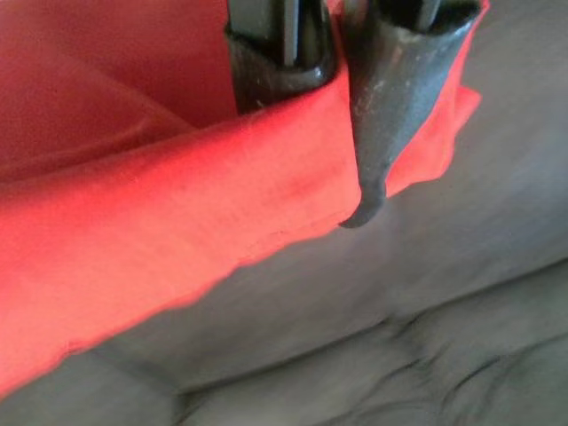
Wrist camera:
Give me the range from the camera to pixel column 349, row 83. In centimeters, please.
Somewhere near 5.8 cm.
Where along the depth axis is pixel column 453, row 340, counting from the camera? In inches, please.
Roughly 27.6 in from the viewpoint.
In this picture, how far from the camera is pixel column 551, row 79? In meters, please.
About 0.404 m from the camera.
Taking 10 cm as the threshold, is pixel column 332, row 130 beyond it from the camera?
No
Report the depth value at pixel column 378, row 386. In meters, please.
It's roughly 0.690 m from the lens.
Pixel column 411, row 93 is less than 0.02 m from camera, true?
No
